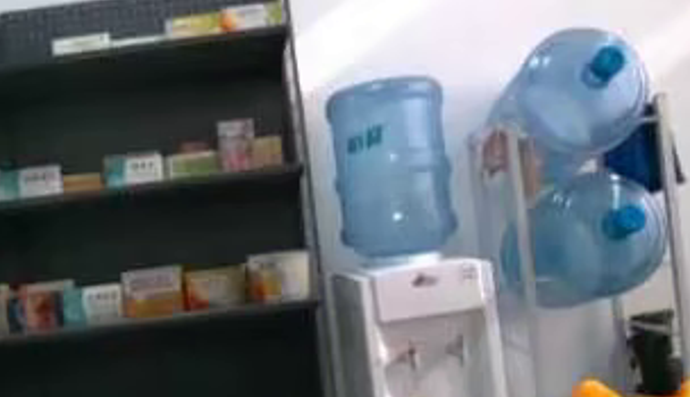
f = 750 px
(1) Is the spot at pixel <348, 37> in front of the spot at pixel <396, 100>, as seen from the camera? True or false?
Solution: False.
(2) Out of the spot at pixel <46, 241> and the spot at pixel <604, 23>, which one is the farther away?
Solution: The spot at pixel <604, 23>.
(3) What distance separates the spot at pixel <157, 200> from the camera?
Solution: 187 cm.
